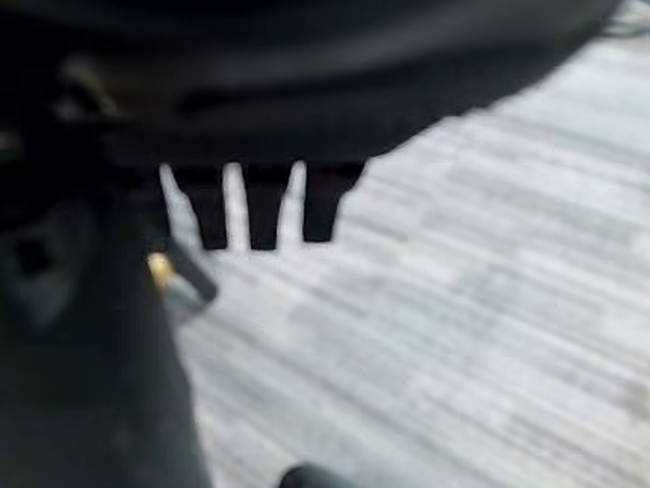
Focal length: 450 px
From the viewpoint of this photo, pixel 109,142 is 0.053 meters away.
The actual distance between pixel 245,446 and pixel 236,328 is close to 0.138 meters.
In this image, pixel 348,204 is behind pixel 136,163 by roughly 0.554 meters.
Looking through the camera, pixel 534,92 is about 0.645 meters away.
